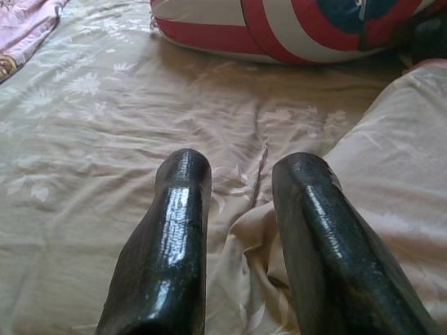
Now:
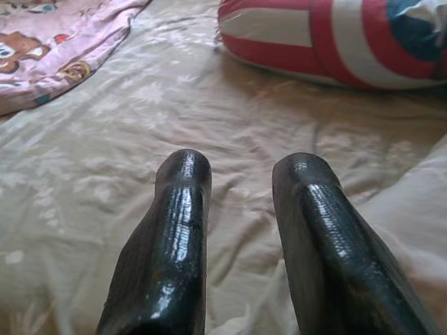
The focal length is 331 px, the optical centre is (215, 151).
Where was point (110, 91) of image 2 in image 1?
[41, 85]
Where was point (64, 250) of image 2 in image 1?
[2, 256]
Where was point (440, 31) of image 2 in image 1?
[362, 4]
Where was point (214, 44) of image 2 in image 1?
[150, 30]
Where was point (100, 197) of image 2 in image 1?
[38, 196]
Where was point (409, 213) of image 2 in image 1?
[342, 175]
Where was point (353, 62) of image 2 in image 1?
[286, 38]
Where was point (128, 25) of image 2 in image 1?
[56, 15]
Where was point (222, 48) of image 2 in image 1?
[159, 33]
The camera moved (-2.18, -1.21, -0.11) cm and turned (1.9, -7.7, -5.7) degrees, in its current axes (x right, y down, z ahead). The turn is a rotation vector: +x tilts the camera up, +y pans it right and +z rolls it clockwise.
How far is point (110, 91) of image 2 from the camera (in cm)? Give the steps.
Same point in image 1: (41, 85)
Lens distortion: small
Corrected for the turn = (41, 85) rotated by (-1.9, 7.7, 5.7) degrees = (101, 86)
Disparity in x = 101 - 110 = -9 px, too small to triangulate
Depth ≈ 76.4 cm
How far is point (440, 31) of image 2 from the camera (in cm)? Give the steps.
Same point in image 1: (362, 4)
Lens distortion: too large to triangulate
Depth ≈ 64.5 cm
